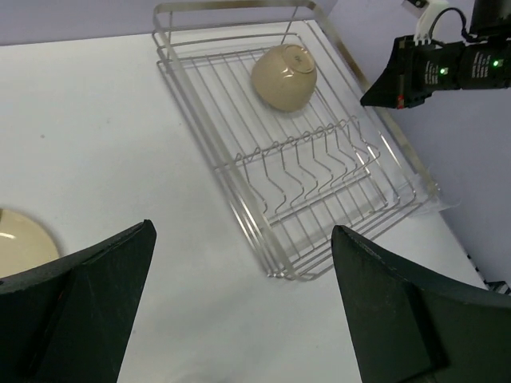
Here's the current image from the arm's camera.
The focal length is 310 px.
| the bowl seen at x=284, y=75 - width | 10.8 cm |
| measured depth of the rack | 55.7 cm |
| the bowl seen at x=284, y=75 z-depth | 50.1 cm |
